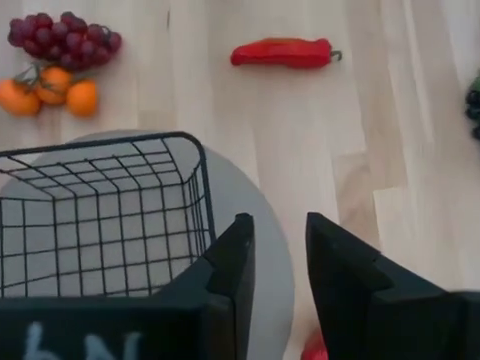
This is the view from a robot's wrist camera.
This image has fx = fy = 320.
(1) What is the real-world size of the red pepper seen at 295,53 at its longest?
Solution: 14.3cm
(2) The red pepper seen at 295,53 less wide than 2cm?
Solution: no
